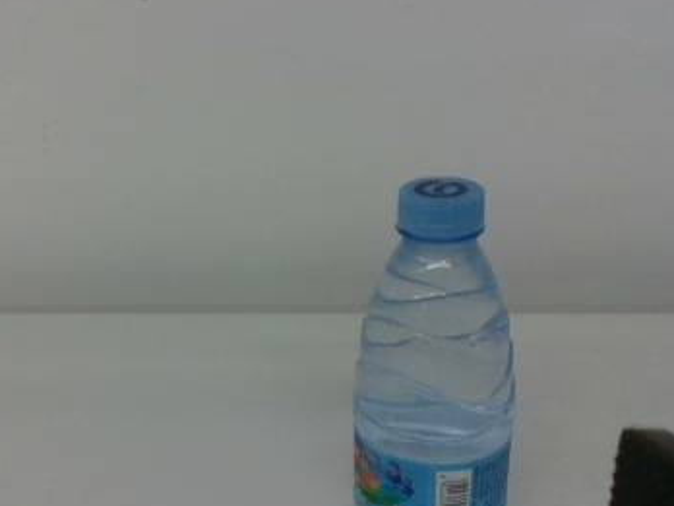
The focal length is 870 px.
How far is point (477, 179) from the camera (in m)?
0.62
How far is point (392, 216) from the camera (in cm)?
64.2
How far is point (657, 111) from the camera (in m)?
0.59
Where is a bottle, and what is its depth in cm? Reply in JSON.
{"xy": [434, 371], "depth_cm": 33.6}
